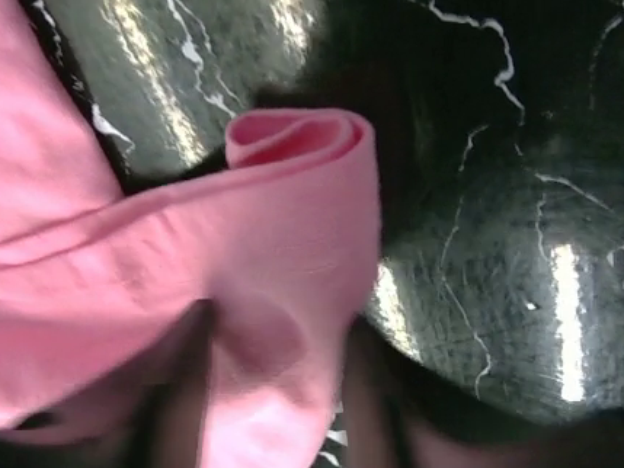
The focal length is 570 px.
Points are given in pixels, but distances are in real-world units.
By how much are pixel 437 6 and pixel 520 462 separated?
0.267 feet

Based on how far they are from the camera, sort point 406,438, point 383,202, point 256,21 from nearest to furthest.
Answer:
point 406,438
point 256,21
point 383,202

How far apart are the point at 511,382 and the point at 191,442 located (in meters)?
0.099

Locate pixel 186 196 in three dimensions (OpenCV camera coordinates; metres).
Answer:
(-0.029, -0.009, 0.132)

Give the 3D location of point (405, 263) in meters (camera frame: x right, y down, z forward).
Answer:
(0.023, 0.007, 0.145)

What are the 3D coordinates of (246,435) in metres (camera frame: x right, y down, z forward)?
(-0.019, 0.058, 0.162)

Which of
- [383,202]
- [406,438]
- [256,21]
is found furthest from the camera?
[383,202]

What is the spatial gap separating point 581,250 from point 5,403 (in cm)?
16.6

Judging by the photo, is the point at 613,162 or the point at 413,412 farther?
the point at 613,162

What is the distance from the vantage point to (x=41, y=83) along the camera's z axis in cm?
12.8

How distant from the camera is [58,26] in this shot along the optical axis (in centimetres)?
12.4

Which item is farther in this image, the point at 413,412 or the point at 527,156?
the point at 527,156

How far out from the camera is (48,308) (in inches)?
6.42

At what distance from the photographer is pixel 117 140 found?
14.2 centimetres

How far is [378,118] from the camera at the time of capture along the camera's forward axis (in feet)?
0.390

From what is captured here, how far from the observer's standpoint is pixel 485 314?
149 millimetres

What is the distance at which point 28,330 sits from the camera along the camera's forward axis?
166mm

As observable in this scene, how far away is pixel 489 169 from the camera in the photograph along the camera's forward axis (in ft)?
0.393

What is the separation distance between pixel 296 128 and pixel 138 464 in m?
0.073

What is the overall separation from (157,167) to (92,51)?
32 millimetres

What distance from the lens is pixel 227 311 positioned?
5.44 inches

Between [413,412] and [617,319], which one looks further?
[617,319]

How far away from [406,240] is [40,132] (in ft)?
0.304
